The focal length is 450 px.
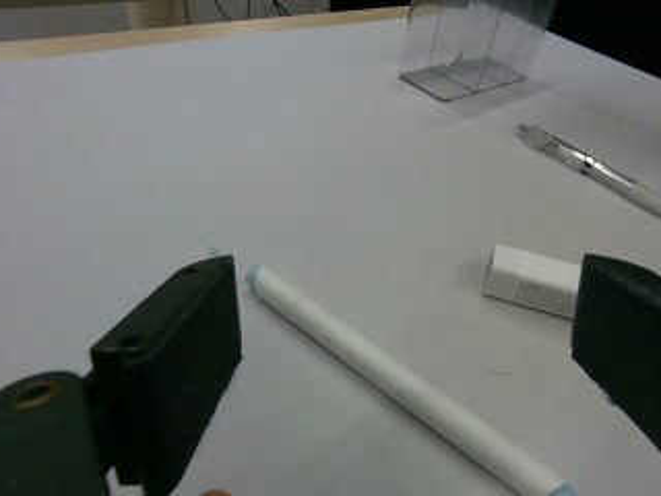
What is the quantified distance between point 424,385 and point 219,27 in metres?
0.475

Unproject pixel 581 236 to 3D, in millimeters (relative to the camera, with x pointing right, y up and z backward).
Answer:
(147, 7, -250)

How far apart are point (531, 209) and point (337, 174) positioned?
12.1 centimetres

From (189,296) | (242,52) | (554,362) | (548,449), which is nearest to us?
(189,296)

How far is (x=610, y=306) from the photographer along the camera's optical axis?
7.9cm

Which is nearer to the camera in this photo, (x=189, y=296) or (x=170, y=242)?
(x=189, y=296)

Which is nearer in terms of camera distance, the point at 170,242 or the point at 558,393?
the point at 558,393

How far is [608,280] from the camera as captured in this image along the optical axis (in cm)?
7.9

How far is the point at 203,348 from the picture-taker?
0.081 meters

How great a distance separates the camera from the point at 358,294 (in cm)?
20.5

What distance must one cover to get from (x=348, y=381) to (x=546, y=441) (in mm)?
77

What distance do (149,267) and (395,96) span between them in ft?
0.816

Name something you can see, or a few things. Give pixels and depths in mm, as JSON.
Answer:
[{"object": "white marker", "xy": [389, 381], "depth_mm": 164}, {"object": "white eraser", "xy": [533, 282], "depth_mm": 194}]

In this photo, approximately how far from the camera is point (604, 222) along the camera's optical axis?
262 millimetres

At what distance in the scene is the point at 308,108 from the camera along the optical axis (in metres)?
0.337

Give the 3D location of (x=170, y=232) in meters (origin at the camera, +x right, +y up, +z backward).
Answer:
(-0.077, 0.008, -0.227)

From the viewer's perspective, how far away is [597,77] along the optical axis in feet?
1.474

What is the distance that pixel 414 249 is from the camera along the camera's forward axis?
0.231m
